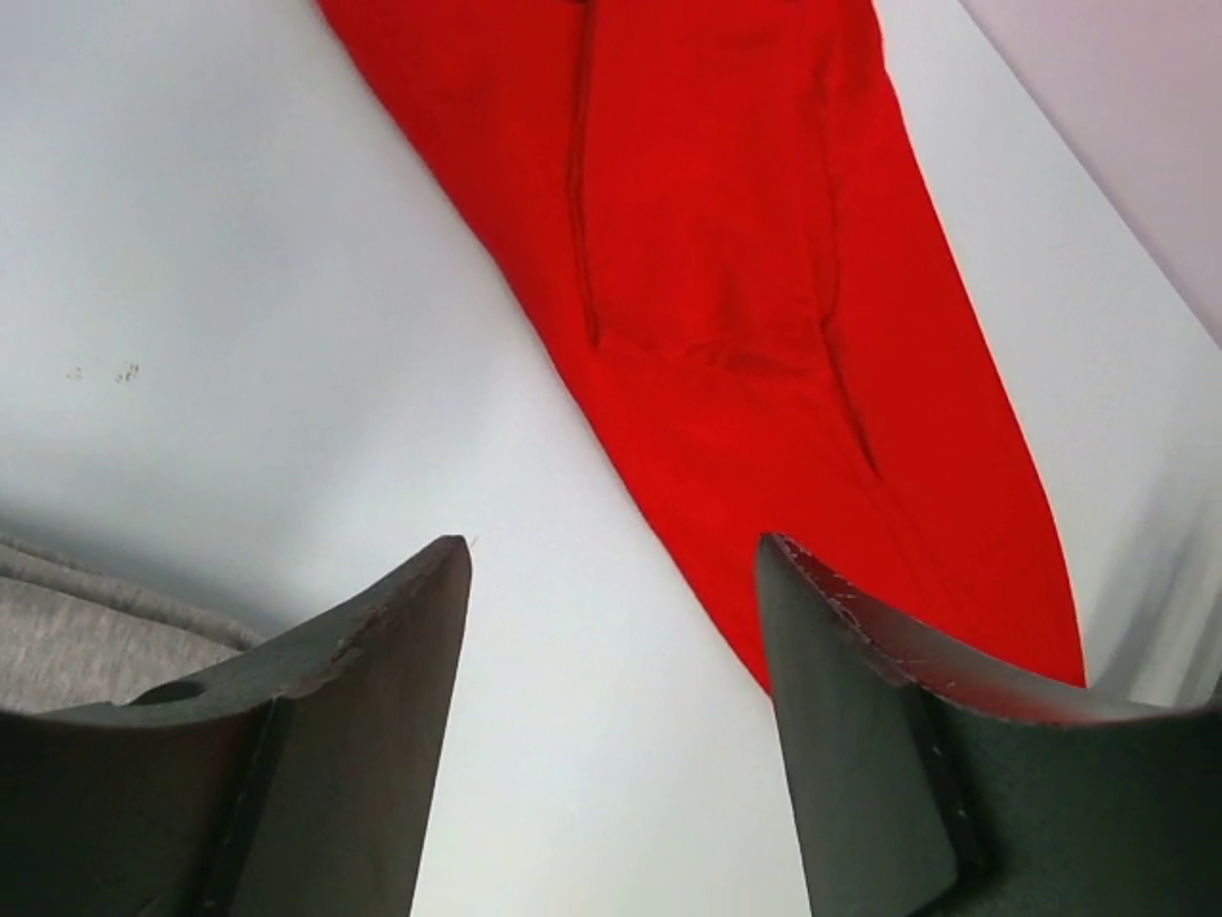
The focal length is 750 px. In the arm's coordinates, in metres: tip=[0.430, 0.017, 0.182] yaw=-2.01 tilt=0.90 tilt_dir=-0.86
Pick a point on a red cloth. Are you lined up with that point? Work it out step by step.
Red cloth: pixel (684, 176)
Where the gripper would land if it went straight down: (421, 476)
Offset right in the picture ~ 0.115 m
Offset up in the picture ~ 0.128 m
Picture right, in the arm's axes = (cos(yaw), sin(yaw)) = (cos(-2.01), sin(-2.01)) = (-0.425, -0.905)
Picture up, in the arm's axes = (-sin(yaw), cos(yaw)) = (0.905, -0.425)
Move = offset right * picture right + offset up * picture up = 0.115 * (-0.425, -0.905) + 0.128 * (0.905, -0.425) = (0.067, -0.158) m
New position = tip + move = (0.430, 0.017) + (0.067, -0.158) = (0.497, -0.141) m
Length of the move = sqrt(0.067**2 + (-0.158)**2) = 0.172 m
Lined up (within 0.02 m)? 0.172 >= 0.02, so no
